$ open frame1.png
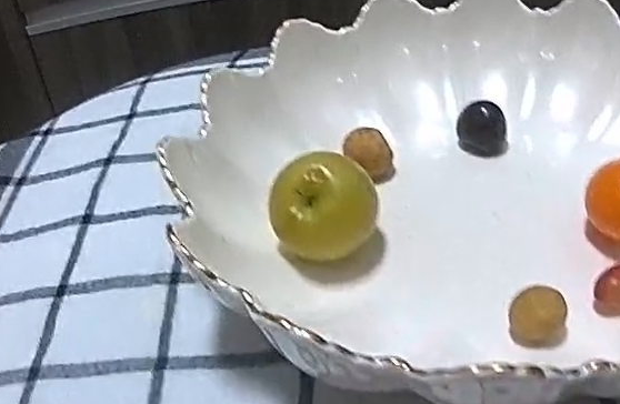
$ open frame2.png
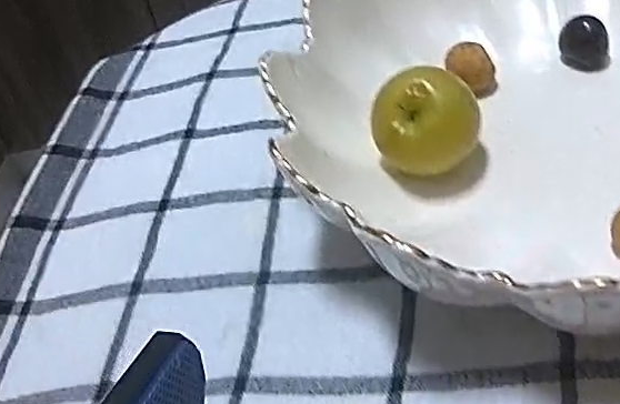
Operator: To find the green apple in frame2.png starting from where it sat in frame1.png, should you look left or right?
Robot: Right
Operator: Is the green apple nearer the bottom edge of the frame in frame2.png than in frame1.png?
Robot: No
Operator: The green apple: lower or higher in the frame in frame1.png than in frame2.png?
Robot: Lower
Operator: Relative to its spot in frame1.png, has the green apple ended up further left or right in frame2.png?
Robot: Right
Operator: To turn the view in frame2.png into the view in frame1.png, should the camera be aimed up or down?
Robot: Up
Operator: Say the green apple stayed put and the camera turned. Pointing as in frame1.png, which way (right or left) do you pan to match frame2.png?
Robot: Left
